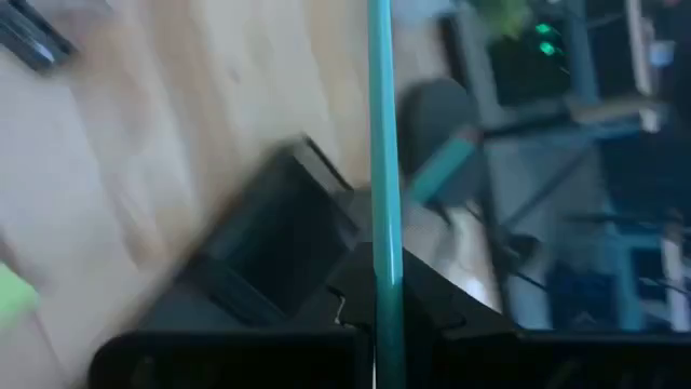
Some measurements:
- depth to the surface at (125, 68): 0.196 metres
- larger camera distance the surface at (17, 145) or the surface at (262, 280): The surface at (262, 280)
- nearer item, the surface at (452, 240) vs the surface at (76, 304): The surface at (76, 304)
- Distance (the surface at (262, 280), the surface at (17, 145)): 0.143 metres
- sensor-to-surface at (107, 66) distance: 0.189 metres
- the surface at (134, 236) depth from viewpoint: 0.192 metres
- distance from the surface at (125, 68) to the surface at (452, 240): 0.363 metres
